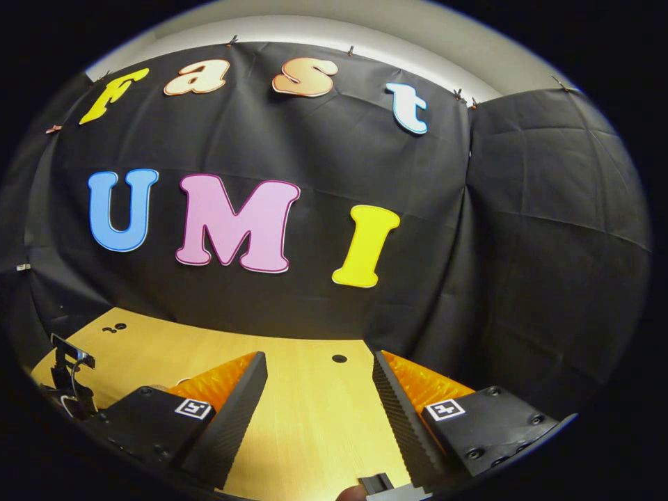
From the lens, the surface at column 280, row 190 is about 59.5 centimeters away.
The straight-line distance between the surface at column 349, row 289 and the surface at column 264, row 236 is 33.5 centimeters.
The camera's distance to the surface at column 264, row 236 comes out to 61.7 centimeters.
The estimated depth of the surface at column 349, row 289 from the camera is 73.3 centimeters.
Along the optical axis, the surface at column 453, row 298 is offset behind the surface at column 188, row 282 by 13.3 centimeters.
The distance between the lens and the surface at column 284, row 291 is 68.3 centimeters.
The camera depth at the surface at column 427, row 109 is 64.5 centimeters.
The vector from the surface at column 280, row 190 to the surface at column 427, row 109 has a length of 67.3 centimeters.
